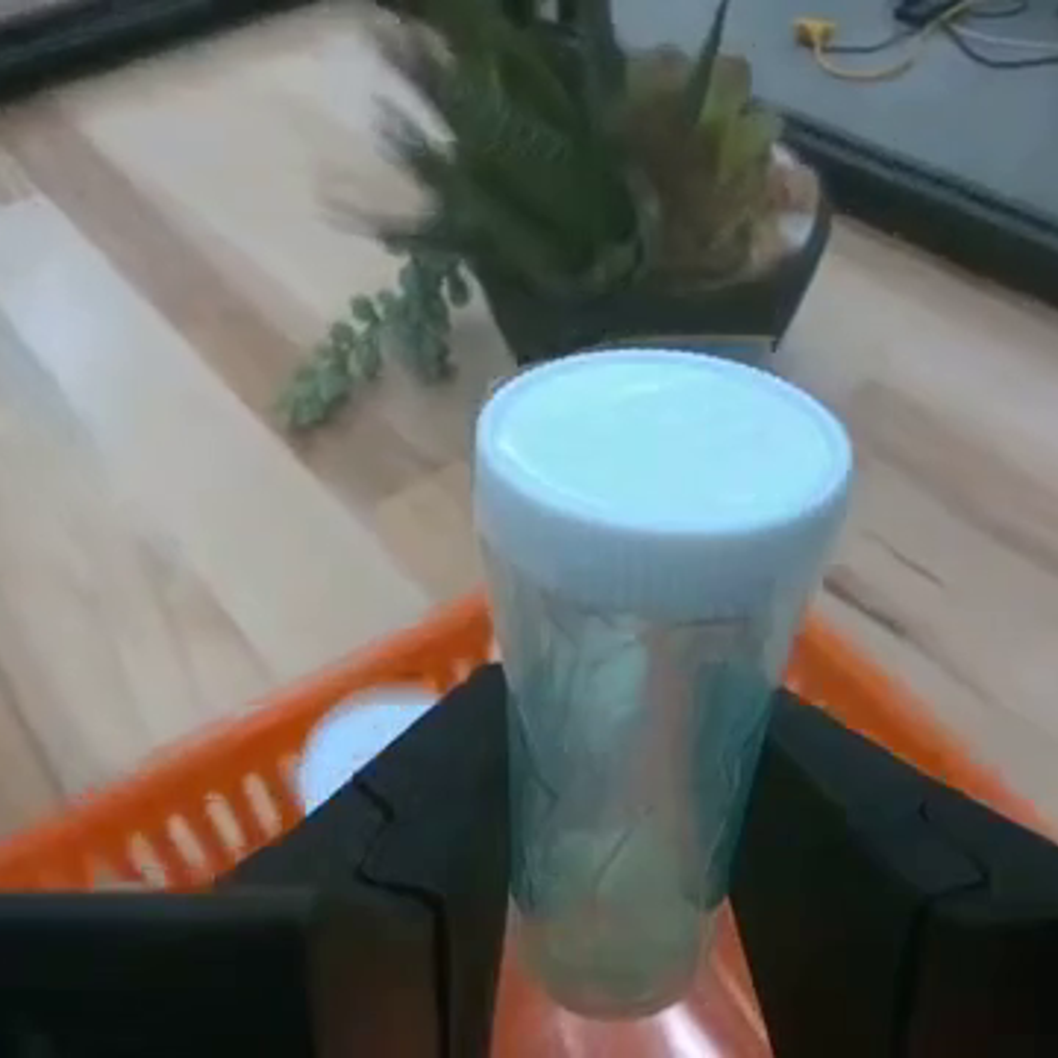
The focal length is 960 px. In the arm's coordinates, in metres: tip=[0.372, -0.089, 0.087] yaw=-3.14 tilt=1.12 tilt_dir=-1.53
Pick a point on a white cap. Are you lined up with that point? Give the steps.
White cap: at (662, 445)
Going straight down, the gripper lands at: (611, 695)
Offset right in the picture ≈ 0.003 m
Offset up in the picture ≈ -0.004 m
Picture right, in the arm's axes = (cos(yaw), sin(yaw)) = (cos(-3.14), sin(-3.14)) = (-1.000, -0.002)
Picture up, in the arm's axes = (-sin(yaw), cos(yaw)) = (0.002, -1.000)
Move = offset right × picture right + offset up × picture up = 0.003 × (-1.000, -0.002) + (-0.004) × (0.002, -1.000) = (-0.003, 0.004) m
Goal = tip + move = (0.372, -0.089) + (-0.003, 0.004) = (0.369, -0.085) m
Length of the move = √((-0.003)² + 0.004²) = 0.005 m
Lined up (within 0.02 m)? 0.005 < 0.02, so yes
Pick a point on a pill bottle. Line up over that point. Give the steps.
Pill bottle: at (650, 677)
Going straight down, the gripper lands at: (611, 695)
Offset right in the picture ≈ 0.002 m
Offset up in the picture ≈ -0.018 m
Picture right, in the arm's axes = (cos(yaw), sin(yaw)) = (cos(-3.14), sin(-3.14)) = (-1.000, -0.002)
Picture up, in the arm's axes = (-sin(yaw), cos(yaw)) = (0.002, -1.000)
Move = offset right × picture right + offset up × picture up = 0.002 × (-1.000, -0.002) + (-0.018) × (0.002, -1.000) = (-0.002, 0.018) m
Goal = tip + move = (0.372, -0.089) + (-0.002, 0.018) = (0.370, -0.071) m
Length of the move = √((-0.002)² + 0.018²) = 0.018 m
Lined up to begin with (within 0.02 m)? 0.018 < 0.02, so yes
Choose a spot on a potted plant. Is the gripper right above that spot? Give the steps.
Potted plant: at (603, 177)
Going straight down, the gripper lands at: (611, 695)
Offset right in the picture ≈ 0.007 m
Offset up in the picture ≈ 0.152 m
Picture right, in the arm's axes = (cos(yaw), sin(yaw)) = (cos(-3.14), sin(-3.14)) = (-1.000, -0.002)
Picture up, in the arm's axes = (-sin(yaw), cos(yaw)) = (0.002, -1.000)
Move = offset right × picture right + offset up × picture up = 0.007 × (-1.000, -0.002) + 0.152 × (0.002, -1.000) = (-0.007, -0.152) m
Goal = tip + move = (0.372, -0.089) + (-0.007, -0.152) = (0.365, -0.241) m
Length of the move = √((-0.007)² + (-0.152)²) = 0.152 m
Lined up (within 0.02 m)? 0.152 ≥ 0.02, so no
